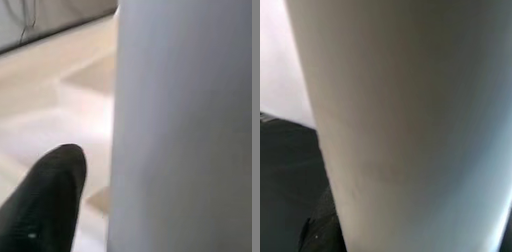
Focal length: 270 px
- the point at 53,155 ↔ the point at 249,98 distance (centimetres): 6
- camera-to-leg seen at 218,122 distance (centimetres): 5
- the point at 249,98 z-depth (centimetres): 5
- the point at 180,151 range from camera (centimetres): 5
- est. distance the point at 65,241 to the point at 180,151 (centimetres): 4
- the point at 65,241 camera depth (centimetres): 7
